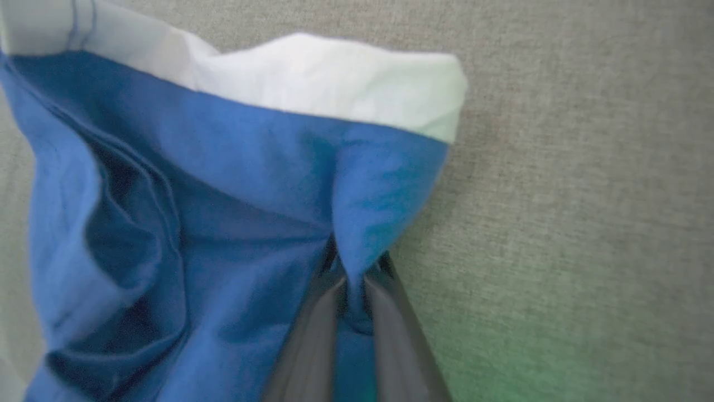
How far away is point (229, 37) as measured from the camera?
140mm

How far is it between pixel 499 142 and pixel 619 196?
3.7cm

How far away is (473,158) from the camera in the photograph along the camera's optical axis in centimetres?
9.5

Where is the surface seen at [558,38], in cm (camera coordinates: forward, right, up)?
(9.6, 7.4, 5.9)

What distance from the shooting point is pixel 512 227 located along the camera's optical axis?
84mm

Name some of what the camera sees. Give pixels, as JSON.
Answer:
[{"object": "blue garment", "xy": [234, 223]}]

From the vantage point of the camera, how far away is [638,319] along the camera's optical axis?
7.0 centimetres

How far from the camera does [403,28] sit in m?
0.114

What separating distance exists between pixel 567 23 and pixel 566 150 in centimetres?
5.2

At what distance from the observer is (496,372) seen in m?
0.082

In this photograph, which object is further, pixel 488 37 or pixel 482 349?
pixel 488 37

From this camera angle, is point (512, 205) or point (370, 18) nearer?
point (512, 205)

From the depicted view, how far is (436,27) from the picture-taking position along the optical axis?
0.110 metres

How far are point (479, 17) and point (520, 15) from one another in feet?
0.049

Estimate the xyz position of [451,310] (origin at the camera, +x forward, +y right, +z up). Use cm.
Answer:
(8.6, 3.1, -3.5)

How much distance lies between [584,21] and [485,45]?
1.40 inches

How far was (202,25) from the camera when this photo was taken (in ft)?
0.490

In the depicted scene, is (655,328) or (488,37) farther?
(488,37)
